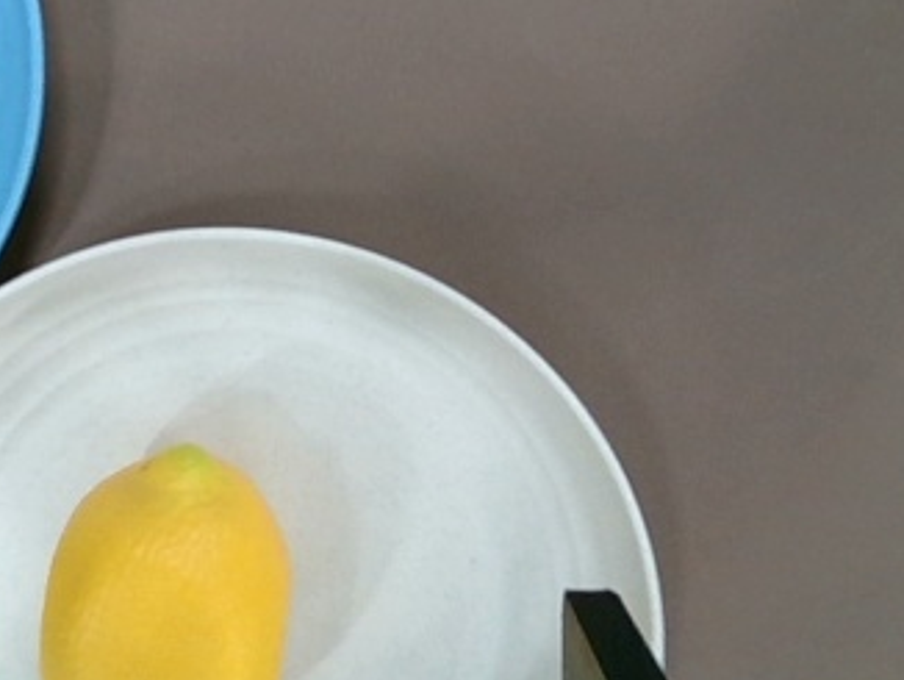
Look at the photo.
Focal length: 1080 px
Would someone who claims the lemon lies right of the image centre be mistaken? yes
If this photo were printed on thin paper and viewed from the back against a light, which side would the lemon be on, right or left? right
